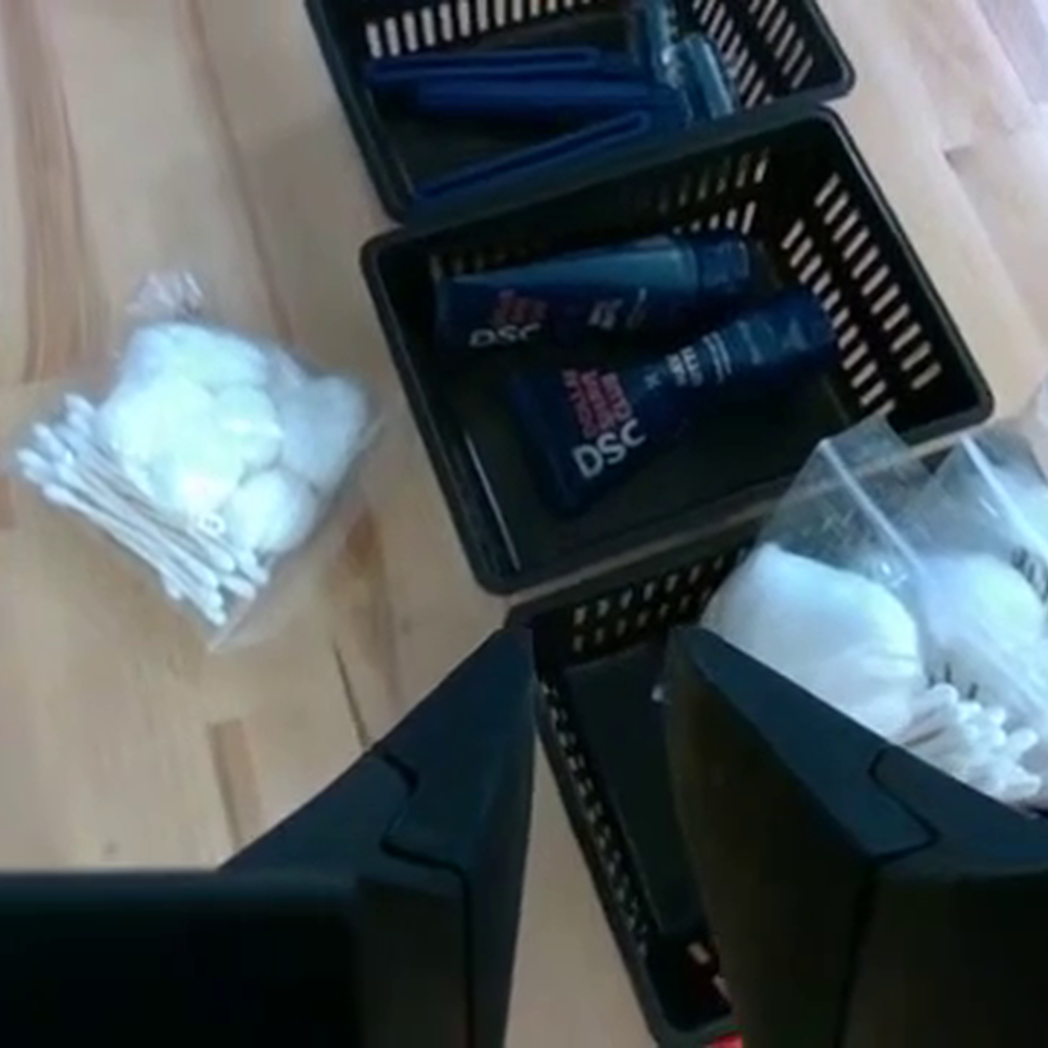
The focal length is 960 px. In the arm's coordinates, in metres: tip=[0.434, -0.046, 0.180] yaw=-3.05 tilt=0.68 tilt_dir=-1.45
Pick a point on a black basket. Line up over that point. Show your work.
Black basket: pixel (606, 627)
Where the gripper would land: (580, 769)
Error right in the picture: about 0.010 m
Error up in the picture: about 0.043 m
Picture right, in the arm's axes = (cos(yaw), sin(yaw)) = (cos(-3.05), sin(-3.05)) = (-0.996, -0.091)
Picture up, in the arm's axes = (-sin(yaw), cos(yaw)) = (0.091, -0.996)
Move = error right * picture right + error up * picture up = 0.010 * (-0.996, -0.091) + 0.043 * (0.091, -0.996) = (-0.006, -0.044) m
Goal = tip + move = (0.434, -0.046) + (-0.006, -0.044) = (0.428, -0.090) m
Distance to move = sqrt((-0.006)^2 + (-0.044)^2) = 0.044 m
Lined up to begin with (within 0.02 m)? 0.044 >= 0.02, so no
